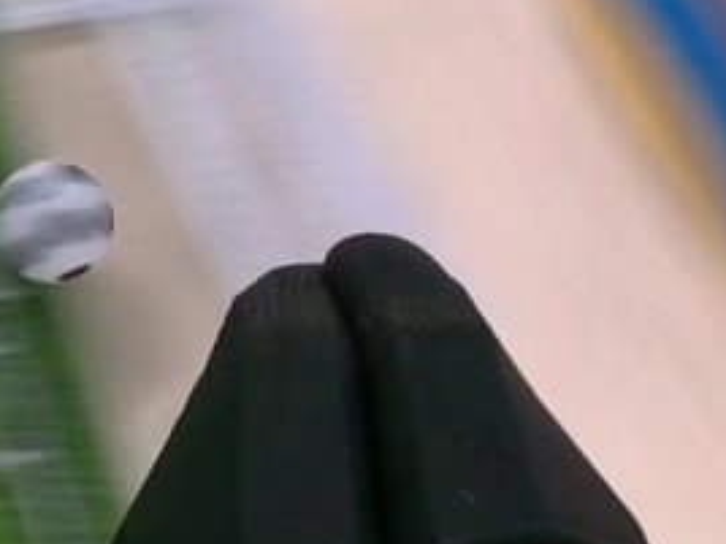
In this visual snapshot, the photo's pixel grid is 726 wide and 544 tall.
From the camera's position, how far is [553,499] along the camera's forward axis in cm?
6.5

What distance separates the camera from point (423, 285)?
8.2 centimetres

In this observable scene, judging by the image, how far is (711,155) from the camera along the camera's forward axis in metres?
0.297

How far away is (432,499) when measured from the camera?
0.064m

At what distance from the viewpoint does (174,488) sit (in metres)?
0.065

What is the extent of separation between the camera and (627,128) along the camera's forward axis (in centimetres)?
29.0

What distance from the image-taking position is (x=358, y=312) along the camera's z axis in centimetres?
8.0
